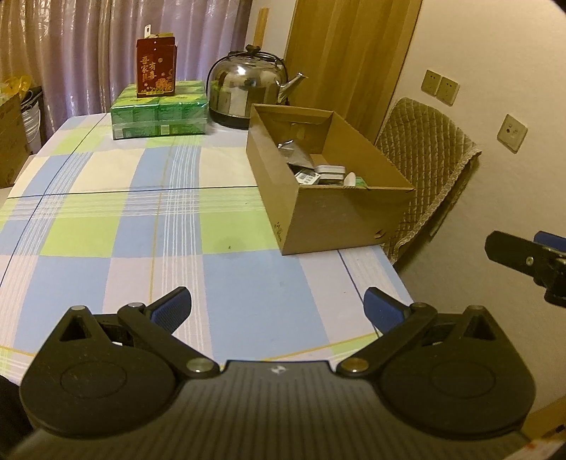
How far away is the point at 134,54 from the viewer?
1.139 meters

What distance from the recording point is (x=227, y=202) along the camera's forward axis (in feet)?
1.562

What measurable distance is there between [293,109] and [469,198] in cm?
60.8

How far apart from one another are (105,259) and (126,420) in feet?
1.213

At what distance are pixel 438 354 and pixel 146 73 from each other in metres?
0.740

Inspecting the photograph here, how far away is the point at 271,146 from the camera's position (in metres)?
0.406

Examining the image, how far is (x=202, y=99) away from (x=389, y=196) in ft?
1.685

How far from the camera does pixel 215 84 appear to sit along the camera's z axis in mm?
669

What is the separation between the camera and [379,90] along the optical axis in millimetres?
910

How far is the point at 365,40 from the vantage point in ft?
2.444

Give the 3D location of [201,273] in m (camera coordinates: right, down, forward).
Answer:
(-0.106, 0.066, 0.352)

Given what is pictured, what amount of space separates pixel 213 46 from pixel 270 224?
1.389 meters

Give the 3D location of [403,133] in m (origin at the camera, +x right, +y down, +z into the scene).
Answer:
(0.458, -0.337, 0.850)

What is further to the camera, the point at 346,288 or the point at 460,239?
the point at 460,239

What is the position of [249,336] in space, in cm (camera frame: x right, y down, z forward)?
(-3.5, 13.3, 29.7)

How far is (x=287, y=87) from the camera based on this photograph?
0.680 m

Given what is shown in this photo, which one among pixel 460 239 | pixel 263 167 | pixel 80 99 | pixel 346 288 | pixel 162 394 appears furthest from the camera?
pixel 80 99

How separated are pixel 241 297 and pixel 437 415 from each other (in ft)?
1.036

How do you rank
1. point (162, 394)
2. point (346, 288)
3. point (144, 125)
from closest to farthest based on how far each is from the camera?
point (162, 394) → point (346, 288) → point (144, 125)

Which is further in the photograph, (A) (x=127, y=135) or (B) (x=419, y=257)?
(B) (x=419, y=257)

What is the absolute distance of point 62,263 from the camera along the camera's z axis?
30.0 cm

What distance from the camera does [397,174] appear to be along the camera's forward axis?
16.54 inches

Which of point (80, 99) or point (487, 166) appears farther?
point (80, 99)
